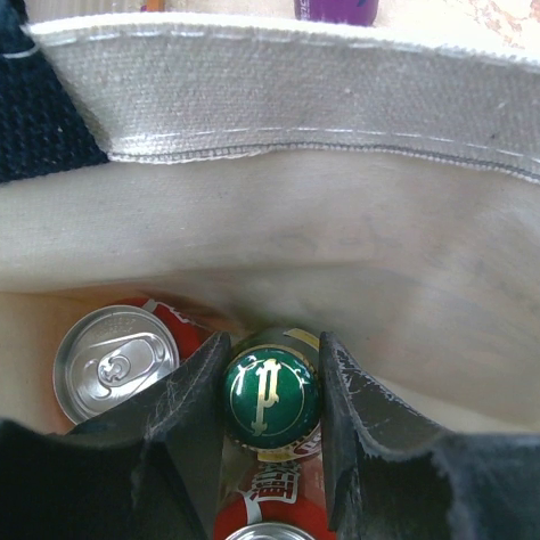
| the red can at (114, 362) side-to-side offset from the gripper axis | 7.1 centimetres to the left |
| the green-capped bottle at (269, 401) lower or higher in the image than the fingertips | lower |
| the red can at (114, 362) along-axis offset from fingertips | 1.7 centimetres |
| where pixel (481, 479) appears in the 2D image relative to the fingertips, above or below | below |
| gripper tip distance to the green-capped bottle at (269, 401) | 4.0 centimetres |
